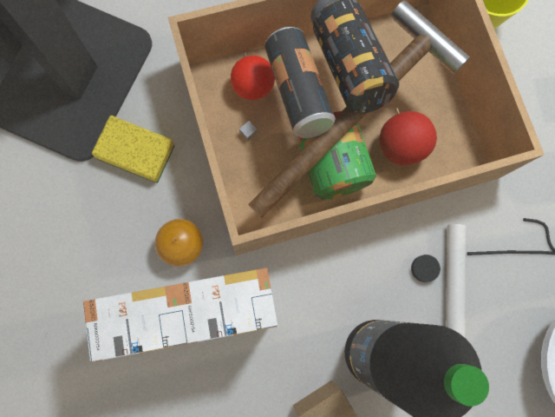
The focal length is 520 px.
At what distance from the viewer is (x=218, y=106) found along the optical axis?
2.507 feet

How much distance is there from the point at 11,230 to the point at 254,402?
40.4 cm

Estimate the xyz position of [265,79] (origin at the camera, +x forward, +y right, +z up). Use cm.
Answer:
(71.8, -1.6, 17.6)

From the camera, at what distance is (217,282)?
1.826 ft

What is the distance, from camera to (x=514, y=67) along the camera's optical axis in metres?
0.802

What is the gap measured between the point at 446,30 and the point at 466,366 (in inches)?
21.46

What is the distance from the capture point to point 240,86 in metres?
0.720

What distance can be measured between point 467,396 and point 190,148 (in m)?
0.498

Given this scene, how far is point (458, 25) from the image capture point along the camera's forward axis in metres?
0.743

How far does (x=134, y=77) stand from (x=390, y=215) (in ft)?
1.375

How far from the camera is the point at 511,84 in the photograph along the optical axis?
2.183 ft

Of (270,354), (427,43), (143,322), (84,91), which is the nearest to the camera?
(143,322)

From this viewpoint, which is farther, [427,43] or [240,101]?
[240,101]

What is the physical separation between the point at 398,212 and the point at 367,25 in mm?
262

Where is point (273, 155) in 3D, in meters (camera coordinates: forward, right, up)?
(0.754, -0.006, 0.075)

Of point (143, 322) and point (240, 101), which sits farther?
point (240, 101)

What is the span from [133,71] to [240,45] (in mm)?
159

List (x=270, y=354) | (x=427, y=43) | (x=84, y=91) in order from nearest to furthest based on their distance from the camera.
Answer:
(x=427, y=43)
(x=270, y=354)
(x=84, y=91)

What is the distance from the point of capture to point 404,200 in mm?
679

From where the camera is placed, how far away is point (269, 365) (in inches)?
27.66

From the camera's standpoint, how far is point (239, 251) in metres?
0.689

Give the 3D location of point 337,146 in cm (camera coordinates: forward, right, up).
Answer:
(67.2, 7.7, 7.9)

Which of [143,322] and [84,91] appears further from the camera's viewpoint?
[84,91]
